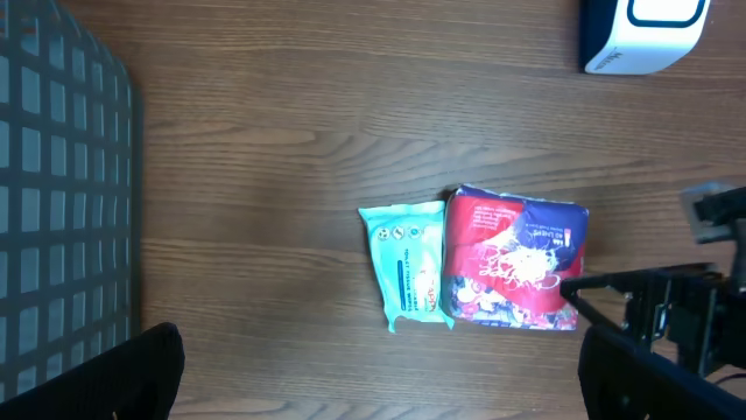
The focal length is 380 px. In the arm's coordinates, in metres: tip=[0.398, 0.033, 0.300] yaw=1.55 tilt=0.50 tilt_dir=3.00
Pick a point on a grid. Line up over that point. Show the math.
Grid: pixel (68, 246)
Where the gripper would land: (354, 254)
Gap right in the image ≈ -0.200 m
Gap up in the image ≈ 0.014 m
Image right, in the arm's axes = (cos(yaw), sin(yaw)) = (cos(1.55), sin(1.55)) = (0.021, 1.000)
Image up, in the arm's axes = (-sin(yaw), cos(yaw)) = (-1.000, 0.021)
Move = gap right · image right + gap up · image up = -0.200 · (0.021, 1.000) + 0.014 · (-1.000, 0.021) = (-0.018, -0.200) m
New position = tip + move = (0.398, 0.033) + (-0.018, -0.200) = (0.380, -0.167) m
Distance to move = √((-0.018)² + (-0.200)²) = 0.201 m
Lined up to begin with (within 0.02 m)? 0.201 ≥ 0.02, so no
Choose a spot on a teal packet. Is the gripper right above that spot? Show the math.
Teal packet: pixel (405, 226)
Where the gripper would land: (354, 254)
Gap right in the image ≈ 0.048 m
Gap up in the image ≈ 0.029 m
Image right, in the arm's axes = (cos(yaw), sin(yaw)) = (cos(1.55), sin(1.55)) = (0.021, 1.000)
Image up, in the arm's axes = (-sin(yaw), cos(yaw)) = (-1.000, 0.021)
Move = gap right · image right + gap up · image up = 0.048 · (0.021, 1.000) + 0.029 · (-1.000, 0.021) = (-0.028, 0.049) m
New position = tip + move = (0.398, 0.033) + (-0.028, 0.049) = (0.370, 0.082) m
Distance to move = √((-0.028)² + 0.049²) = 0.056 m
Lined up (within 0.02 m)? 0.056 ≥ 0.02, so no
